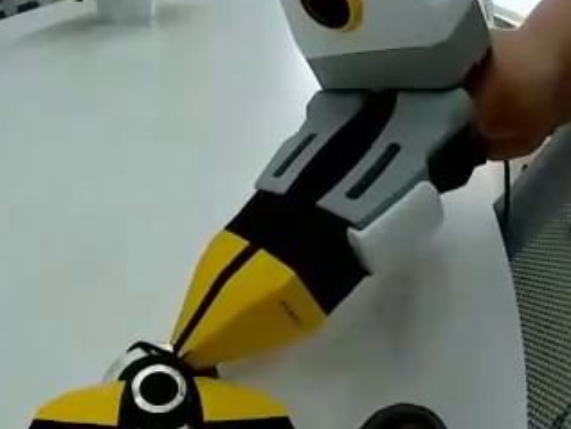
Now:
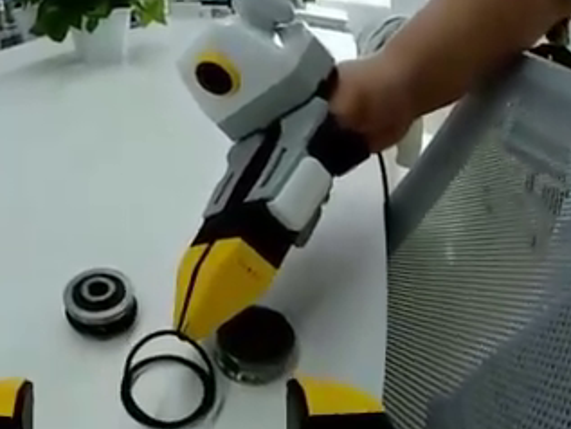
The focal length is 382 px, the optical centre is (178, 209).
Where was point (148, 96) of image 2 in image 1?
[189, 61]
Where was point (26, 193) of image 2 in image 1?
[37, 196]
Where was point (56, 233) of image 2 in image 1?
[82, 265]
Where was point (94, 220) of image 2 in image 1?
[137, 243]
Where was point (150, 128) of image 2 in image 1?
[198, 102]
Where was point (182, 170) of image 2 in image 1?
[252, 162]
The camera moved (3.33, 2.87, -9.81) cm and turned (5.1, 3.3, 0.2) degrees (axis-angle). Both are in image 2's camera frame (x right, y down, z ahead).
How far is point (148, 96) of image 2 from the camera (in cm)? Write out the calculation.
Match in image 1: (189, 61)
Lens distortion: too large to triangulate
Estimated depth ~ 58.3 cm
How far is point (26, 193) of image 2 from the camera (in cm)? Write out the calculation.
Match in image 1: (37, 196)
Lens distortion: too large to triangulate
Estimated depth ~ 34.2 cm
